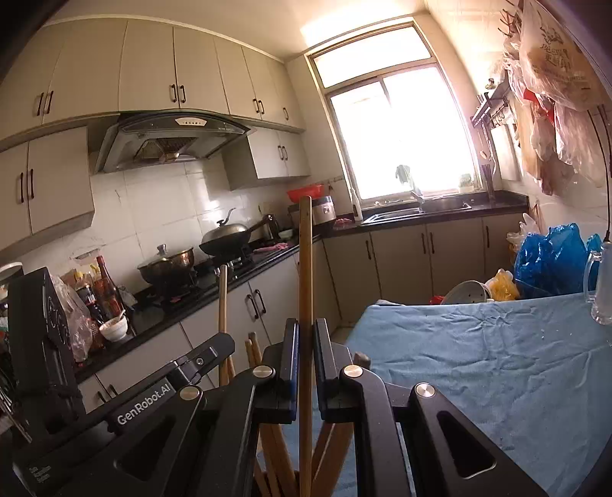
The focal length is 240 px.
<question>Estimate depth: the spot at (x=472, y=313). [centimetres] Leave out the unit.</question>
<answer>40.2</answer>
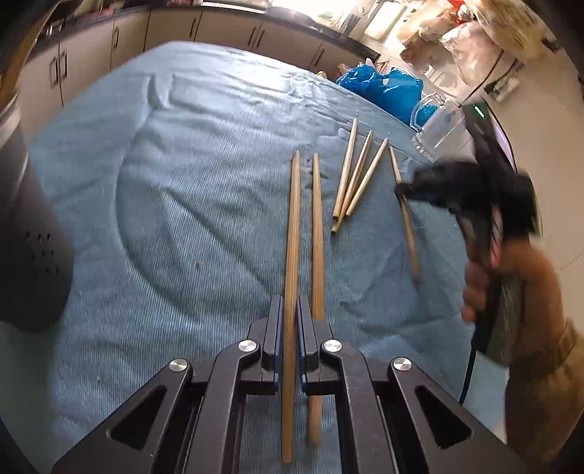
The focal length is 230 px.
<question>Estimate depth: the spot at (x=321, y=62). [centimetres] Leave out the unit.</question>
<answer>100.2</answer>
